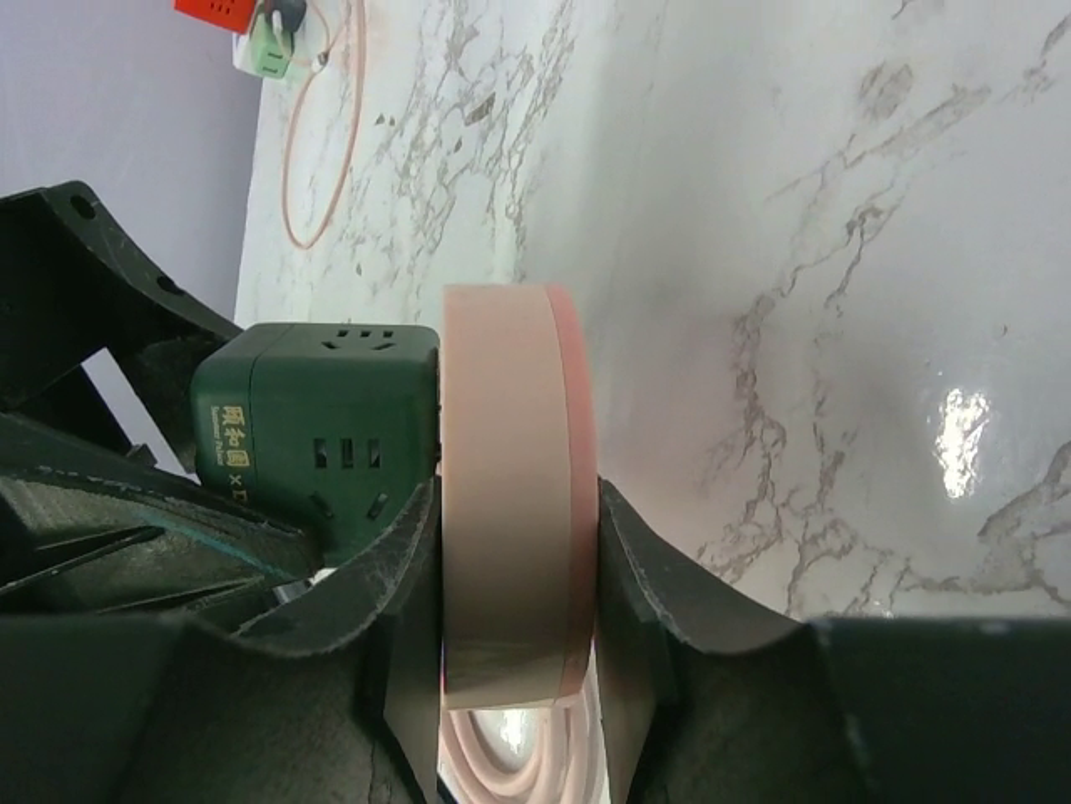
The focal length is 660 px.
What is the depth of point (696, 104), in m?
0.197
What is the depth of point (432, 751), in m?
0.110
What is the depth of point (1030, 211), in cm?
12.7
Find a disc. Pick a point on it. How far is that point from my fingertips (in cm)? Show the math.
Where the fingertips would meet: at (524, 495), depth ≈ 14.9 cm
Disc: at (519, 419), depth ≈ 11.7 cm
Forward = object depth - fingertip depth = 11.7 - 14.9 = -3.2 cm
Right of the fingertips ≈ 0.0 cm
Down from the fingertips ≈ -1.8 cm
Total distance = √(forward² + right² + down²) = √((-3.2)² + 0.0² + (-1.8)²) = 3.7 cm
